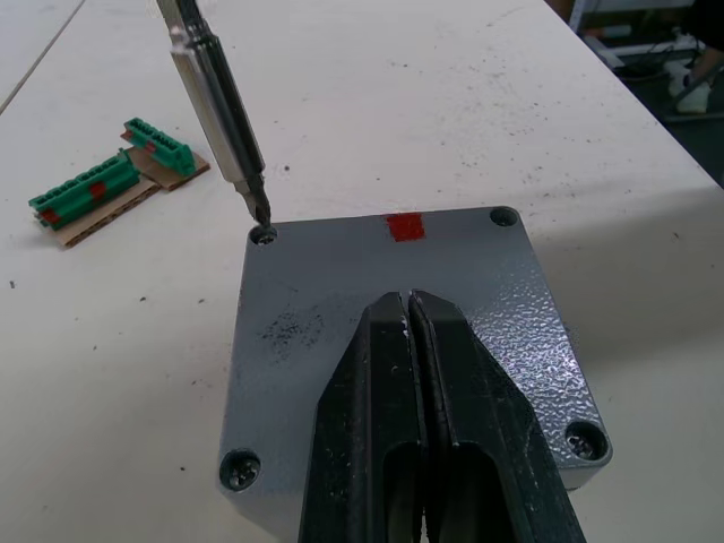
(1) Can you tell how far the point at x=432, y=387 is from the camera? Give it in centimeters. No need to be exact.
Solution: I'd say 7 centimeters.
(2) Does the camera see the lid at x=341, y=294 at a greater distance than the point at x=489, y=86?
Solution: No.
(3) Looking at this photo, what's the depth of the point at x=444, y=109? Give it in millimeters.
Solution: It's roughly 267 millimeters from the lens.
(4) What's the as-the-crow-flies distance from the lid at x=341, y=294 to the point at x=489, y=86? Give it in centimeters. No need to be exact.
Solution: 23 centimeters
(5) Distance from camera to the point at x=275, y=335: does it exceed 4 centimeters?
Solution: Yes.
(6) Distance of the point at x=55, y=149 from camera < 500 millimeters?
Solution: Yes.
